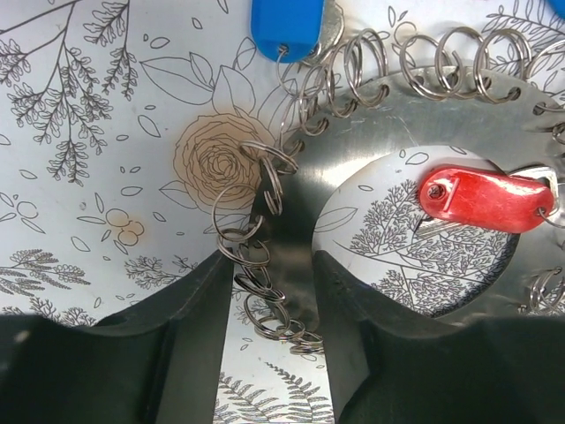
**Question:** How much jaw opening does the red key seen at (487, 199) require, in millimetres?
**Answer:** 22 millimeters

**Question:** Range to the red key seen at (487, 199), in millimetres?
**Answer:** 132 millimeters

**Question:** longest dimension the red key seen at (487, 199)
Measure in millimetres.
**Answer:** 51 millimeters

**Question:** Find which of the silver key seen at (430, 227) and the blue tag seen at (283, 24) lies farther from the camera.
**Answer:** the silver key

